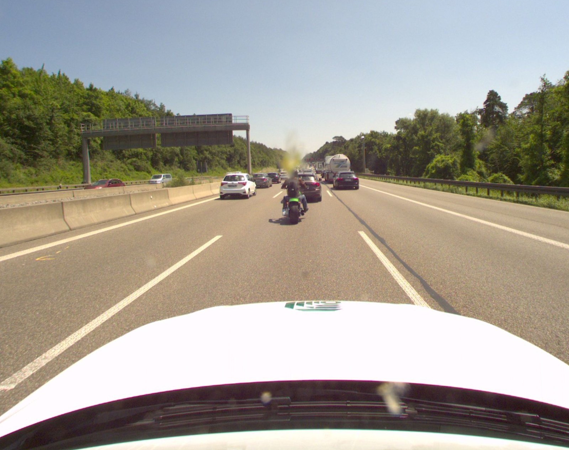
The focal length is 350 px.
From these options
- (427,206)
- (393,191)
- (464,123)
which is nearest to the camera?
(427,206)

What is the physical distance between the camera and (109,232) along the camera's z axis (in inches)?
388

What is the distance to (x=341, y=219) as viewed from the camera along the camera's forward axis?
1098 cm

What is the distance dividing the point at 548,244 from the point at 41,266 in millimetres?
9367

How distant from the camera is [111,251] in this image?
7.48m

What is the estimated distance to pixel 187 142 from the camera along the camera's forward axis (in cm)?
4530

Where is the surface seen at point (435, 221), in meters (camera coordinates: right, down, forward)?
(4.43, -0.09, 9.88)

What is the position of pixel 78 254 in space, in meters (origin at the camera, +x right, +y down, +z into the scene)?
(-3.98, 0.51, 7.22)

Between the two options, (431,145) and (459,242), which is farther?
(431,145)

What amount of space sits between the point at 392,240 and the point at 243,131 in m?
39.3

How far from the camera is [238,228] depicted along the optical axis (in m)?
9.87

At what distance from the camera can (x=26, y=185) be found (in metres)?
40.8

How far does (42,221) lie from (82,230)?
116 centimetres

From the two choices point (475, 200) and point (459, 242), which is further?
point (475, 200)

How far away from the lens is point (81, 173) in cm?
5343

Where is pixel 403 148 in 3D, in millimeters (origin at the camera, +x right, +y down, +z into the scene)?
(26799, -16649, 73757)

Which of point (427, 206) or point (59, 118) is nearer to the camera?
point (427, 206)

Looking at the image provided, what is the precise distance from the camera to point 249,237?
27.7 ft

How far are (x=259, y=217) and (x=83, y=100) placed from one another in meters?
71.1

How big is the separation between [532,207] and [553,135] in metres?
23.3

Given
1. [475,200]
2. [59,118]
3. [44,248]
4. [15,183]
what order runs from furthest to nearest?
1. [59,118]
2. [15,183]
3. [475,200]
4. [44,248]

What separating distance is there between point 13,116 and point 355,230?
51671 millimetres

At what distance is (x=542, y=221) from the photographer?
9279 mm
